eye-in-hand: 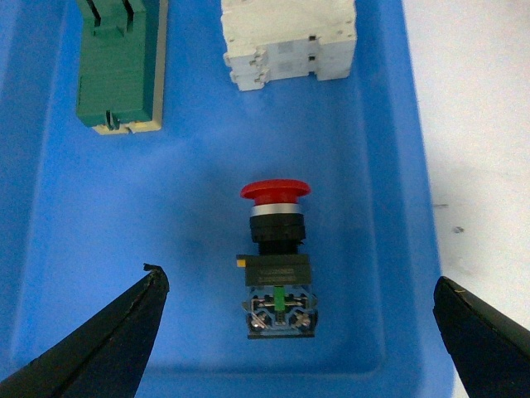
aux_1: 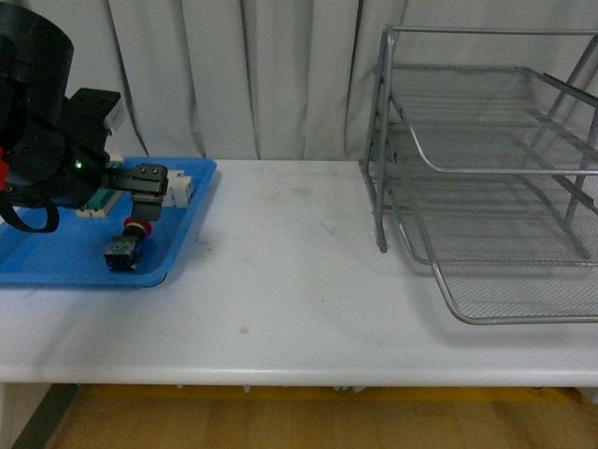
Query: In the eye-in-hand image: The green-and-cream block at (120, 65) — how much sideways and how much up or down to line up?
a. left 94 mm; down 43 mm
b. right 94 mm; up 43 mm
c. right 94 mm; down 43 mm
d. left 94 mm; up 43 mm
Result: d.
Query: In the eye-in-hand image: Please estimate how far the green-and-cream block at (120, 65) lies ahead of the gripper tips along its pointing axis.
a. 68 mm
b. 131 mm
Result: b.
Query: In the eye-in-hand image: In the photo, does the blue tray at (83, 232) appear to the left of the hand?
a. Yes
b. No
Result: a.
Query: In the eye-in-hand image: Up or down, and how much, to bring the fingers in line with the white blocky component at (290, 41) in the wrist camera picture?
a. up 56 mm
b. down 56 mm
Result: a.
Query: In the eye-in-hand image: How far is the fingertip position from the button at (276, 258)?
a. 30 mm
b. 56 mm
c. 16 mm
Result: b.
